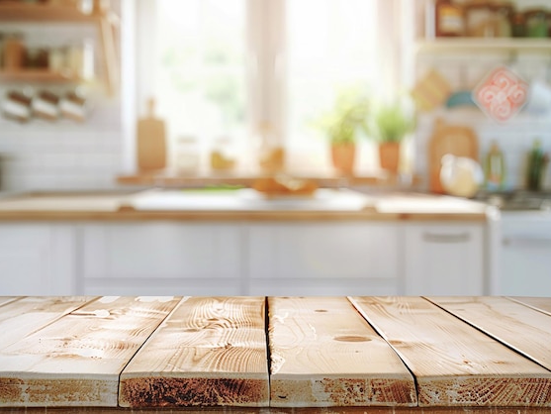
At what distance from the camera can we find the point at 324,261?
2.38m

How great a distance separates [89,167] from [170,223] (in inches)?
41.1

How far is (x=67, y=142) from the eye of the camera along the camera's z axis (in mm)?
3230

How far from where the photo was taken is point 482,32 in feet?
10.4

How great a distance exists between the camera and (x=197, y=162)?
328cm

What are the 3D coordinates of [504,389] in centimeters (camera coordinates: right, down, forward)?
(22, 18, 62)

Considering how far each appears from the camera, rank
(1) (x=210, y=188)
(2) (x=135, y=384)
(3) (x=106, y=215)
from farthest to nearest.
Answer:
(1) (x=210, y=188) > (3) (x=106, y=215) > (2) (x=135, y=384)

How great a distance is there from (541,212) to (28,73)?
7.65 ft

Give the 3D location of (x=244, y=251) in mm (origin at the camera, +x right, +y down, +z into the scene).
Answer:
(-113, 162, 2380)

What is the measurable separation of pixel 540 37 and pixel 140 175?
6.78ft

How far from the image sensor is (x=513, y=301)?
1034mm

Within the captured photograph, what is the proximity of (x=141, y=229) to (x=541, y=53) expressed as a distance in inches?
87.8

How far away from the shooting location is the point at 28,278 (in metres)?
2.39

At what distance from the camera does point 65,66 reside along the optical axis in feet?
9.87

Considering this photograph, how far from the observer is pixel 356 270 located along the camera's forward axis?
93.9 inches

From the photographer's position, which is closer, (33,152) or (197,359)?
(197,359)

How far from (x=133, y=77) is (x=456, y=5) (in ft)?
5.47

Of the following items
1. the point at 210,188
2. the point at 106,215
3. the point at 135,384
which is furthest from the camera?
the point at 210,188

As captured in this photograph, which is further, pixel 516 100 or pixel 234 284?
pixel 516 100

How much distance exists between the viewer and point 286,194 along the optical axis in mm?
2588

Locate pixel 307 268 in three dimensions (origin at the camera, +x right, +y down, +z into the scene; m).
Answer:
(0.12, 0.23, 2.38)

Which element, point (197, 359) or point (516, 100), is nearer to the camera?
point (197, 359)

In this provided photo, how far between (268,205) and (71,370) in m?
1.84
